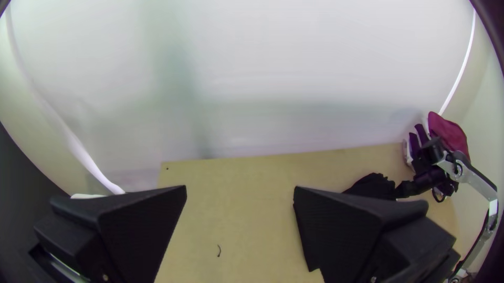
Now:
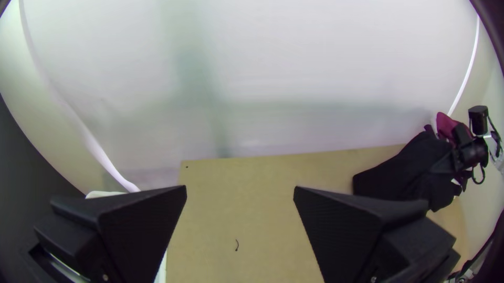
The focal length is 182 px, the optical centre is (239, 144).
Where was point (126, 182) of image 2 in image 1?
[110, 184]
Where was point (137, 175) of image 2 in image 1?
[120, 177]
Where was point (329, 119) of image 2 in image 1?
[317, 118]
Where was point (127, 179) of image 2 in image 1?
[111, 180]
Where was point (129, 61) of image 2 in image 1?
[108, 59]
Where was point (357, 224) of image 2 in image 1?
on the gripper
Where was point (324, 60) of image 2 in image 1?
[311, 57]
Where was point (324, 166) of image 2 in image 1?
[310, 167]
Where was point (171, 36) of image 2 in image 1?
[150, 32]
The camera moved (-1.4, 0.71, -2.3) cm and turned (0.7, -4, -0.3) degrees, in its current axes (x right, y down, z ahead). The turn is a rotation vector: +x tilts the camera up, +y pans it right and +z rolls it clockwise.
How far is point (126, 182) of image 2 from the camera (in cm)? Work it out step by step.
In image 1: (110, 184)
Lens distortion: too large to triangulate
Depth ≈ 78.2 cm
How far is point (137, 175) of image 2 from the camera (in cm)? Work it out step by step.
In image 1: (120, 177)
Lens distortion: too large to triangulate
Depth ≈ 75.0 cm
